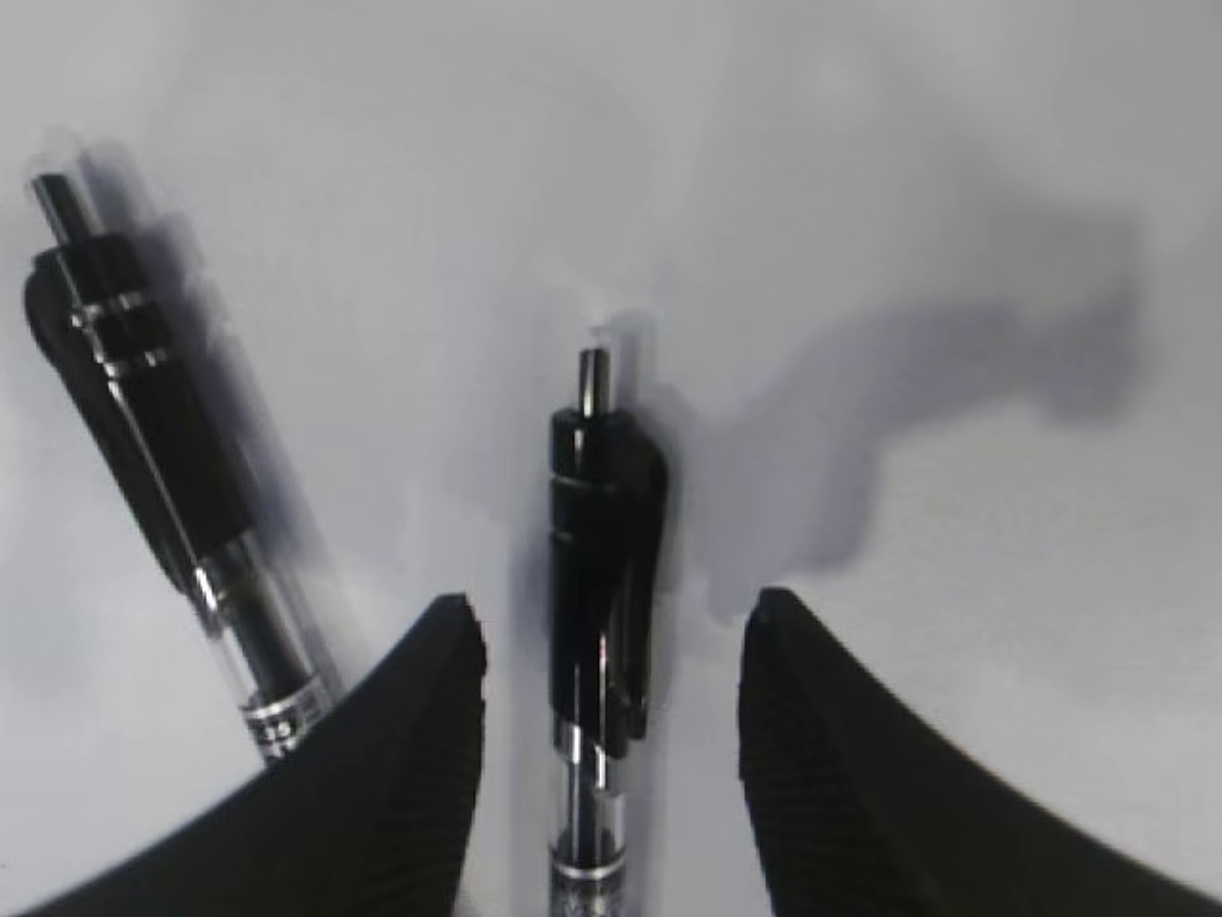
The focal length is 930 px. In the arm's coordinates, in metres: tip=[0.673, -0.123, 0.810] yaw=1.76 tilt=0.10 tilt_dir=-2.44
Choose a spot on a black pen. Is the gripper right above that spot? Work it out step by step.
Black pen: pixel (100, 329)
Where the gripper would land: (606, 598)
Offset right in the picture ≈ -0.064 m
Offset up in the picture ≈ 0.036 m
Picture right, in the arm's axes = (cos(yaw), sin(yaw)) = (cos(1.76), sin(1.76)) = (-0.188, 0.982)
Picture up, in the arm's axes = (-sin(yaw), cos(yaw)) = (-0.982, -0.188)
Move = offset right × picture right + offset up × picture up = -0.064 × (-0.188, 0.982) + 0.036 × (-0.982, -0.188) = (-0.023, -0.070) m
Target = tip + move = (0.673, -0.123) + (-0.023, -0.070) = (0.650, -0.193) m
Length of the move = √((-0.023)² + (-0.070)²) = 0.074 m
Lined up (within 0.02 m)? 0.074 ≥ 0.02, so no
